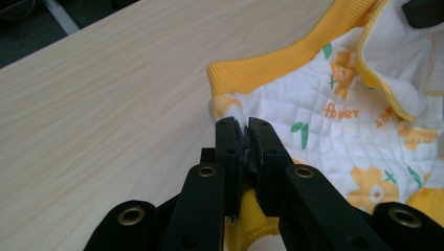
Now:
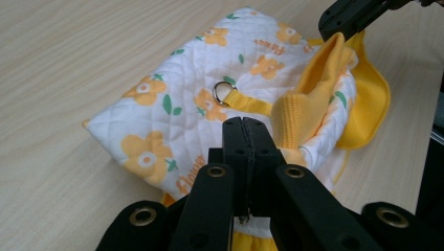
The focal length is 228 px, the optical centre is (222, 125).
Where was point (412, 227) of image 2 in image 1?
on the gripper
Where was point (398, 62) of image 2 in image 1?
out of view
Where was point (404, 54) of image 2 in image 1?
out of view
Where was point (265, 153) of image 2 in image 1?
on the gripper
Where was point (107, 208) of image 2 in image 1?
out of view
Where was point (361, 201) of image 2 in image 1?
out of view
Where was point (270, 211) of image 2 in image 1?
on the gripper
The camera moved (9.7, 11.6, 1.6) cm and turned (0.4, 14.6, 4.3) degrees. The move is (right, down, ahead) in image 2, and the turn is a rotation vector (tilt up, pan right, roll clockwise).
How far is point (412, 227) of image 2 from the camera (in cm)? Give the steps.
Match in image 1: it moves with the camera, so can't triangulate
Depth ≈ 5.3 cm
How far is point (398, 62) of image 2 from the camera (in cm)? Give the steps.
Match in image 1: out of view, so can't triangulate
Depth ≈ 27.9 cm
